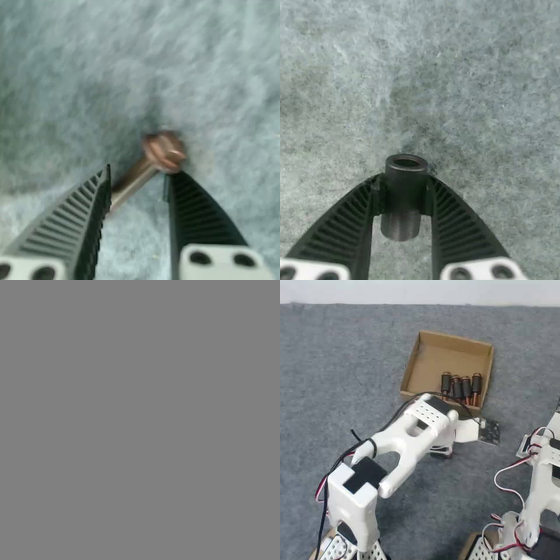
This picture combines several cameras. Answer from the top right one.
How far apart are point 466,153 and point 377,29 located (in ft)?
0.253

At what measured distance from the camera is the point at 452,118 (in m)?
0.135

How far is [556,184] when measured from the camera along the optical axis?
0.447 feet

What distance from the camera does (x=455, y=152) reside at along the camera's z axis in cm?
13.7

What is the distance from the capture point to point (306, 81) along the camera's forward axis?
13.7 cm

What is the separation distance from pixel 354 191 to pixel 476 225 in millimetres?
51

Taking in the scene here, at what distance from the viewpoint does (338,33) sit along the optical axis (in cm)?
13.3

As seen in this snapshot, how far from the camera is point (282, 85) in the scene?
0.138 metres

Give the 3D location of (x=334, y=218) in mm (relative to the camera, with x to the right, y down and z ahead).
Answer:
(-31, 28, 96)

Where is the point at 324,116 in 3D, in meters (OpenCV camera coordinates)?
(-0.051, -0.012, 0.139)

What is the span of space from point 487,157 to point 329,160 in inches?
3.32

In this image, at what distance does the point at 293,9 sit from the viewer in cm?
13.3

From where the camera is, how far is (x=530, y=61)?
130 millimetres

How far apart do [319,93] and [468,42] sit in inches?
3.15

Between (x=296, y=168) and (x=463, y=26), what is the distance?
11.4 centimetres

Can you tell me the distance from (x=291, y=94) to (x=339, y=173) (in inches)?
1.90

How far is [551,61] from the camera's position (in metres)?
0.129

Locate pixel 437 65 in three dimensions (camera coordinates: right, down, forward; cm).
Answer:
(0.9, -3.8, 13.2)
